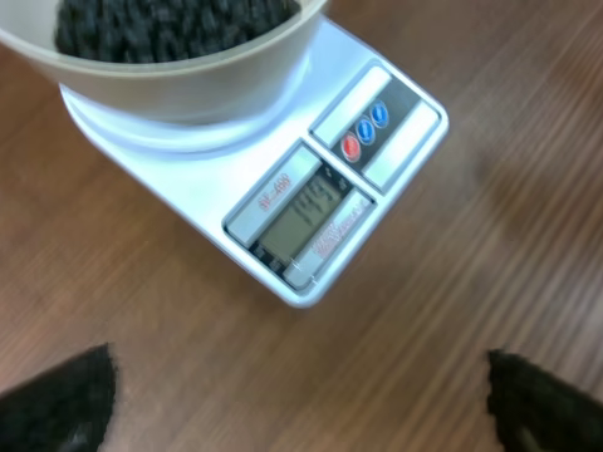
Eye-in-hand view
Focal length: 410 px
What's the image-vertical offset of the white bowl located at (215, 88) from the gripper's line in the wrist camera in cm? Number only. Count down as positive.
-5.1

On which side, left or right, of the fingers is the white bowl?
left

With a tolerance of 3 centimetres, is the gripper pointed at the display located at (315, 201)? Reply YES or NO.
YES.

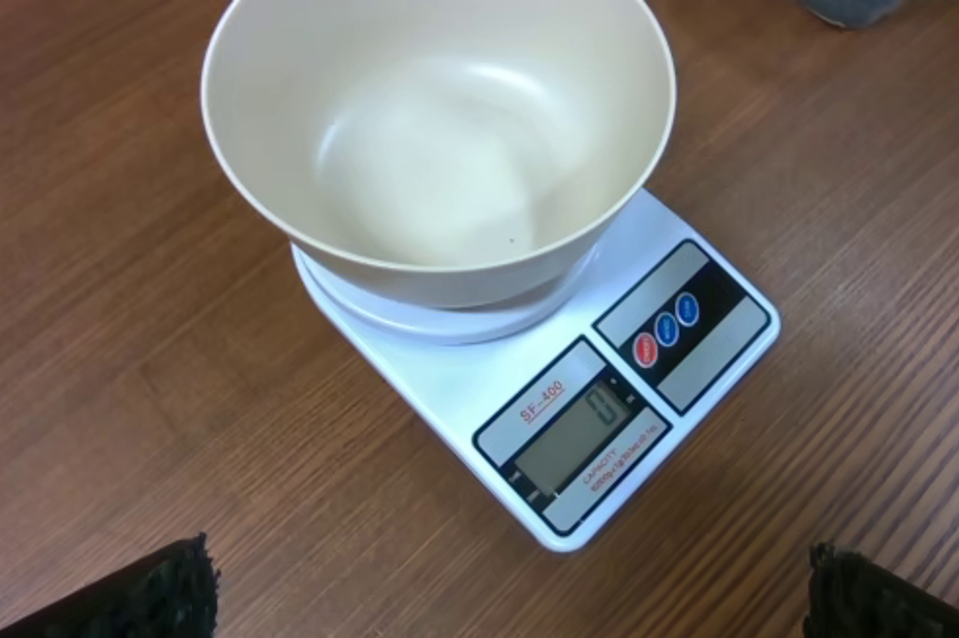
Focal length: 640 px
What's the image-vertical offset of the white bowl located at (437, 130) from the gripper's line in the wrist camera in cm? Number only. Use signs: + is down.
-3.6

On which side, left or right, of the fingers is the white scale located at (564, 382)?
right

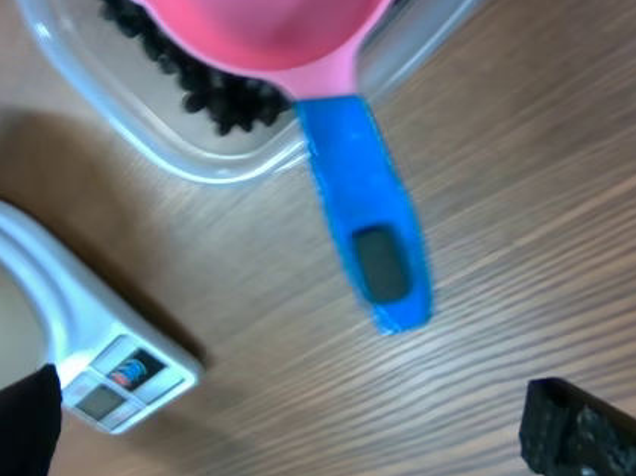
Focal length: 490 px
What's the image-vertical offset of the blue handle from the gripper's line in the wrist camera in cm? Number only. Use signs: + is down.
-1.6

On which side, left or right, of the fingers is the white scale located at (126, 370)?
left

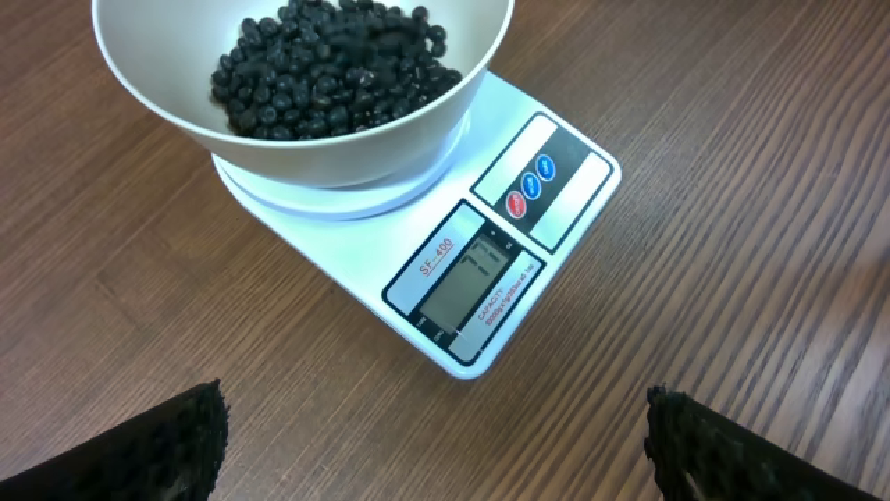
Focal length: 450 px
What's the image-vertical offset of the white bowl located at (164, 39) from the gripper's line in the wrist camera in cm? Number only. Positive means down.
-6.9

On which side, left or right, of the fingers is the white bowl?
left

